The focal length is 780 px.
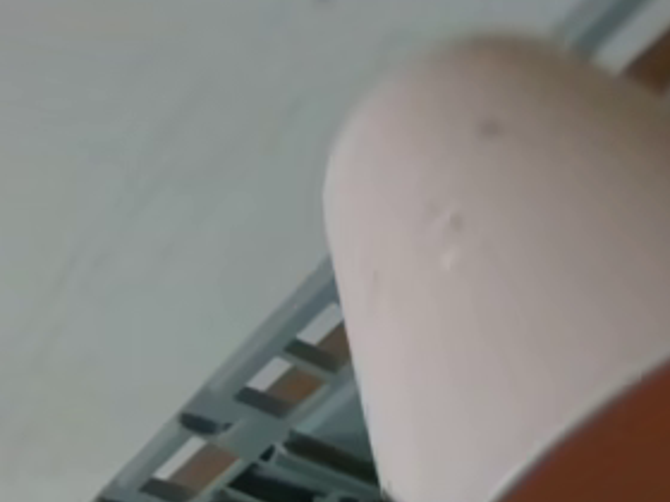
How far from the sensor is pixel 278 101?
389mm

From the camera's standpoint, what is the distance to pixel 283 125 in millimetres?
398

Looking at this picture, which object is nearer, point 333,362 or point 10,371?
point 333,362

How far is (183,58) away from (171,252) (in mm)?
129

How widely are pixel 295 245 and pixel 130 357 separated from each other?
6.35 inches

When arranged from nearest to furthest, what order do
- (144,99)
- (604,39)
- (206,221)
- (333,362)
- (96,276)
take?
(604,39) < (333,362) < (144,99) < (206,221) < (96,276)

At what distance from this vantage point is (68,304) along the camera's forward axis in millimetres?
505

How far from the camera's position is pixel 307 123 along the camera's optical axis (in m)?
0.40

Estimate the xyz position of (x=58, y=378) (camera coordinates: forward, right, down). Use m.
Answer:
(0.560, -0.192, 0.090)

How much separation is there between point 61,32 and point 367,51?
0.466 feet

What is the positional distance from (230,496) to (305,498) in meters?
0.04

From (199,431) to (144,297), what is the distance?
16.2cm

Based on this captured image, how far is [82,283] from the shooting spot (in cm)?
49.0

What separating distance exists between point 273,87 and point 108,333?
225 mm

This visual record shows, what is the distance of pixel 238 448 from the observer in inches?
13.99

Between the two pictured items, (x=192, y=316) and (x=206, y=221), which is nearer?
(x=206, y=221)

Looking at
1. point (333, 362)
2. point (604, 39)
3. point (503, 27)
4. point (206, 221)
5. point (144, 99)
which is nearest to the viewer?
point (604, 39)

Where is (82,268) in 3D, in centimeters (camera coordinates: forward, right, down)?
(48.2, -15.0, 1.1)

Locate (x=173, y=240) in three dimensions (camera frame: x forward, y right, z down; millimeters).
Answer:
(460, -92, -6)

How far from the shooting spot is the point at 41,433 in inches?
24.06

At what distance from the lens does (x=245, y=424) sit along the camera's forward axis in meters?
0.34

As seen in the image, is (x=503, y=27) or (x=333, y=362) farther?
(x=503, y=27)

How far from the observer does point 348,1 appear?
1.147ft
